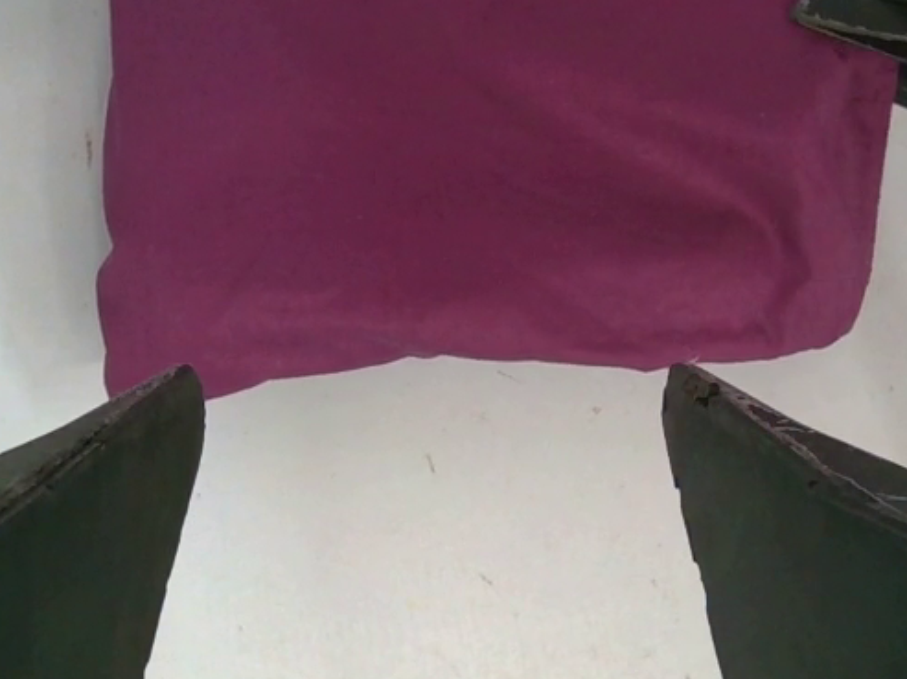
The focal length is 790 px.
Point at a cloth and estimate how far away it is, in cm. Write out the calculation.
Position in the image: (492, 138)
Endpoints: (109, 120), (887, 120)
Size in pixels = 887 - 109 = 778 px
Real size ~ 39.9 cm
Distance from the camera = focal length * real size / size in pixels = 790 * 39.9 / 778 = 40.5 cm
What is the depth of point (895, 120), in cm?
56.6
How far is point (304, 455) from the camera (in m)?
0.42
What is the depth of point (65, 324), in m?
0.40
